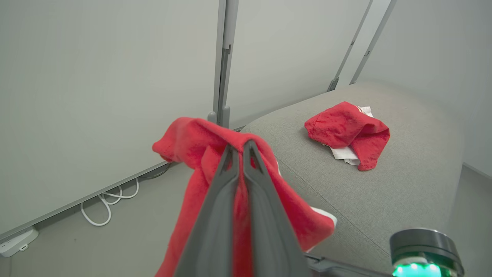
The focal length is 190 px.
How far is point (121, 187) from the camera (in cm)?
72.3
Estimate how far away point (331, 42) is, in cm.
110.3
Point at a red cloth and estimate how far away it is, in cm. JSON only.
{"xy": [340, 127], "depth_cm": 46.1}
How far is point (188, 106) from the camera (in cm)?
68.9
